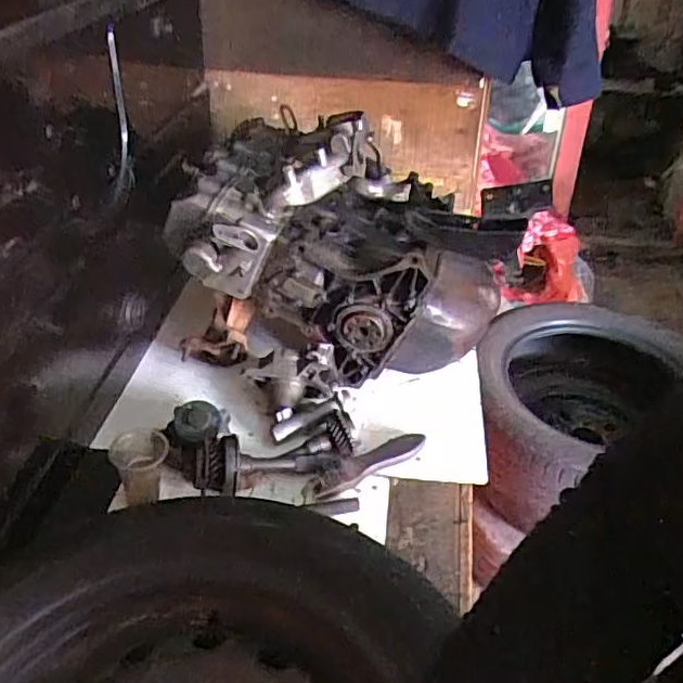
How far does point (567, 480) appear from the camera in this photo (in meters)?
1.171

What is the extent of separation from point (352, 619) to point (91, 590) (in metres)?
0.233

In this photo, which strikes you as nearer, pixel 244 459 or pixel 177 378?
pixel 244 459

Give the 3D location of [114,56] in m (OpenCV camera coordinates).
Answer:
(-0.311, -0.390, 0.891)

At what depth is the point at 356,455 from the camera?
90.7 cm

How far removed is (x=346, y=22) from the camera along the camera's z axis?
1310 mm

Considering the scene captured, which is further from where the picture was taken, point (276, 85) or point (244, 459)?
point (276, 85)

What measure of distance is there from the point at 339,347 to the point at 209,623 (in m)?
0.472

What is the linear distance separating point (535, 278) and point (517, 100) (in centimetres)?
60.0

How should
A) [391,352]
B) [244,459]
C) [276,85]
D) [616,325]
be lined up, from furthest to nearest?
[616,325] → [276,85] → [391,352] → [244,459]

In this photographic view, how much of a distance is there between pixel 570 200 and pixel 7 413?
2303 mm

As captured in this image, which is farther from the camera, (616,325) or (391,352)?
(616,325)

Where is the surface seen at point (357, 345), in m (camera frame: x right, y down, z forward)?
(0.023, 0.006, 0.960)

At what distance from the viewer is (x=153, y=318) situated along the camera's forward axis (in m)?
1.011

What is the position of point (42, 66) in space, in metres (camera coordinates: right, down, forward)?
(-0.396, -0.364, 0.863)

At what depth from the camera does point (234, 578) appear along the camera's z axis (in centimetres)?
60.3

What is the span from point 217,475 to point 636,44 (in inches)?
87.58

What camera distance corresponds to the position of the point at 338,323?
92.1 centimetres

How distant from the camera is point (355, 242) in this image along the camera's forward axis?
0.980 metres

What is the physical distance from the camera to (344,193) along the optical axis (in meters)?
0.972

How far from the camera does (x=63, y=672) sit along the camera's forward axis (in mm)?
545

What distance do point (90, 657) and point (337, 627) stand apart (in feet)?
0.691

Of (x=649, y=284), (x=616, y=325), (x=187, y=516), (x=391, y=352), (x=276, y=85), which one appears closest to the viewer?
(x=187, y=516)
